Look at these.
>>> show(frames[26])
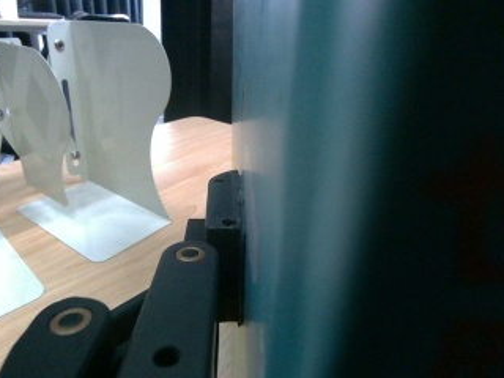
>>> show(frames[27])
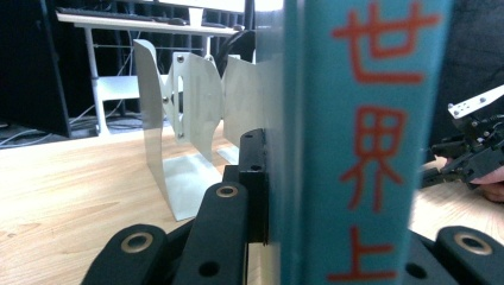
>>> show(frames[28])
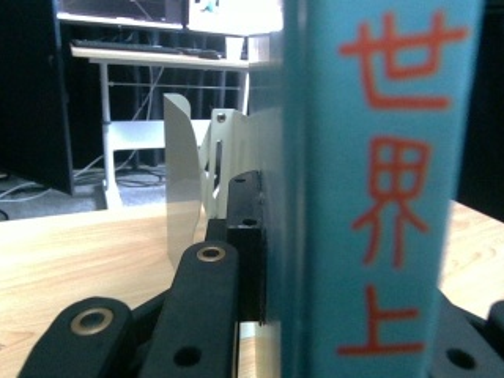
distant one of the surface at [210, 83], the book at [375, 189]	the surface at [210, 83]
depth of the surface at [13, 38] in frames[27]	1.26 meters
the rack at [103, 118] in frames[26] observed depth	0.33 meters
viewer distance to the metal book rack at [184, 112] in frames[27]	0.38 meters
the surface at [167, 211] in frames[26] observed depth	0.35 meters
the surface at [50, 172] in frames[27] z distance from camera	0.33 meters
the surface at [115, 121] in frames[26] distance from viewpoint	0.32 meters
